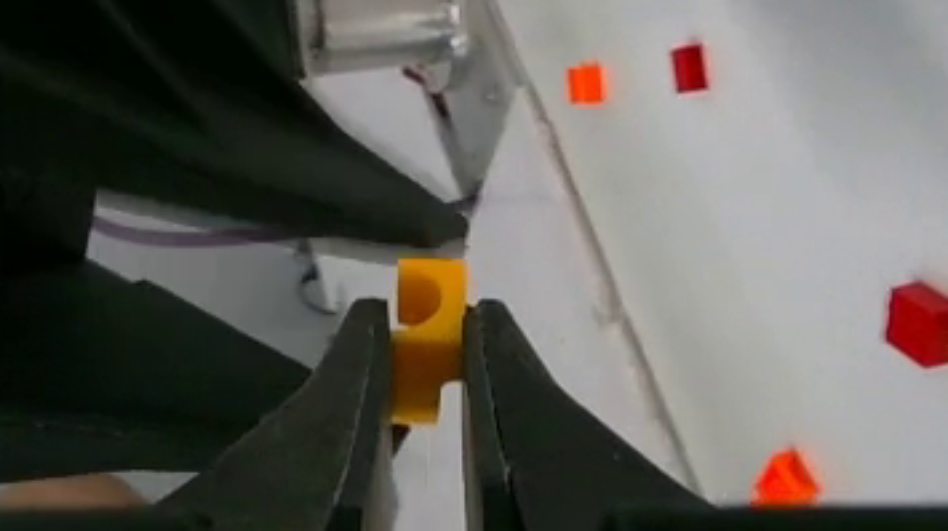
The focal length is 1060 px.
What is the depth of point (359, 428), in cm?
9.5
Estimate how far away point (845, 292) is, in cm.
30.2
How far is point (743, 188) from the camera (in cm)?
34.5
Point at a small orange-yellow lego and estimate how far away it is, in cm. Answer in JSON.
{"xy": [431, 321], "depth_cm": 14.2}
